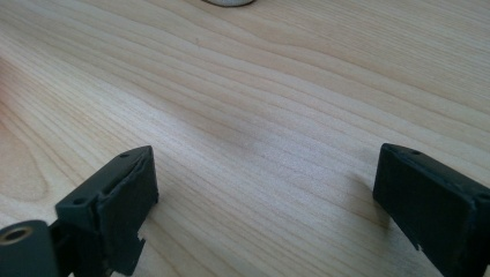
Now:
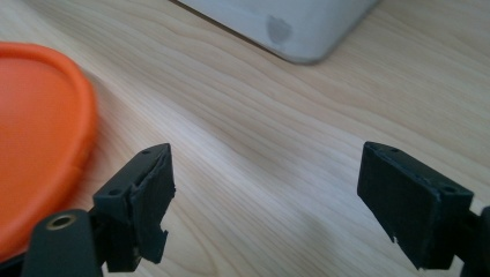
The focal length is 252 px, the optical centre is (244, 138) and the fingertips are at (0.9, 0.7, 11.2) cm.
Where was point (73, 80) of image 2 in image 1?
out of view
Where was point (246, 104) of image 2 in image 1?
[167, 53]
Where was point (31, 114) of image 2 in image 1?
out of view
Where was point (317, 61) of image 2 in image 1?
[249, 2]
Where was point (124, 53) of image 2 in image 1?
[16, 10]
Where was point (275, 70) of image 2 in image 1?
[201, 15]
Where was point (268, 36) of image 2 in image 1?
out of view
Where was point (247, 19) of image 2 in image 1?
out of view
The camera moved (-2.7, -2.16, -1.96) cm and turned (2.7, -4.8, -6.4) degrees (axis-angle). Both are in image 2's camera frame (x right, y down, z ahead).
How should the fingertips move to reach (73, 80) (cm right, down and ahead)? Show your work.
Same point in image 1: out of view, so can't triangulate
Depth by eye: about 15.6 cm
Right of the camera = (x - centre x) * depth / focal length = (73 - 244) * 15.6 / 252 = -10.6 cm
Down from the camera = (y - centre y) * depth / focal length = (80 - 138) * 15.6 / 252 = -3.6 cm
Offset = (right, down, depth) - fingertips = (-10.6, -3.6, 15.6) - (0.9, 0.7, 11.2) = (-11.5, -4.3, 4.4) cm
Would the fingertips close on that exact spot? no
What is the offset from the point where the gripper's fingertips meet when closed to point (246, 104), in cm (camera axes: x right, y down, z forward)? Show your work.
Same point in image 1: (167, 53)
Lens distortion: small
Corrected for the turn = (167, 53) rotated by (-2.7, 4.8, 6.4) degrees = (199, 61)
Disparity in x = 199 - 246 = -47 px
Pixels from centre = 199 - 244 = -45 px
Depth = (focal length * move right - pixels from centre * move ahead) / disparity = (252 * (-2.7) - (-45) * (-1.96)) / (-47) = (-680.4 - 88.2) / (-47) = -768.6 / (-47) = 16.4 cm
Right of the camera = (x - centre x) * depth / focal length = (246 - 244) * 16.4 / 252 = 0.1 cm
Down from the camera = (y - centre y) * depth / focal length = (104 - 138) * 16.4 / 252 = -2.2 cm
Offset = (right, down, depth) - fingertips = (0.1, -2.2, 16.4) - (0.9, 0.7, 11.2) = (-0.8, -2.9, 5.2) cm
Would the fingertips close on that exact spot? no
